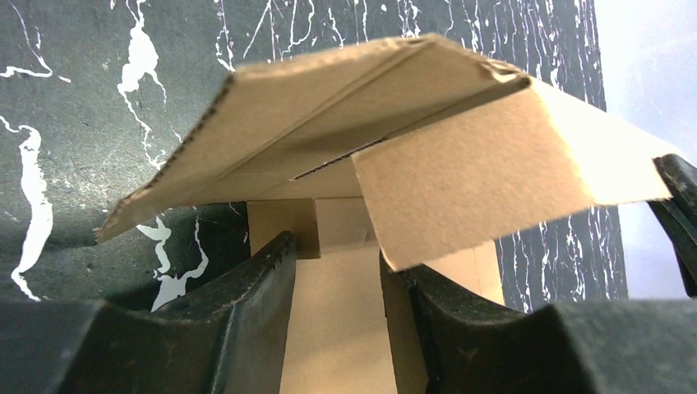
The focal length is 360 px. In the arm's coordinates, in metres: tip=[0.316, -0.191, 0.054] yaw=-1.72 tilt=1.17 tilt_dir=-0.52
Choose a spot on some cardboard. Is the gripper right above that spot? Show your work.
Cardboard: pixel (497, 156)
Where the gripper would land: (285, 244)
Error right in the image: about -0.029 m (measured in the arm's xy plane; from this camera angle, the point appears right of the landing spot)
Error up in the image: about 0.014 m
Image right, in the arm's axes = (cos(yaw), sin(yaw)) = (cos(-1.72), sin(-1.72)) = (-0.149, -0.989)
Image up, in the arm's axes = (-sin(yaw), cos(yaw)) = (0.989, -0.149)
Move = error right * image right + error up * image up = -0.029 * (-0.149, -0.989) + 0.014 * (0.989, -0.149) = (0.018, 0.027) m
New position = tip + move = (0.316, -0.191) + (0.018, 0.027) = (0.334, -0.164) m
Length of the move = sqrt(0.018^2 + 0.027^2) = 0.032 m
Lined up (within 0.02 m)? 0.032 >= 0.02, so no
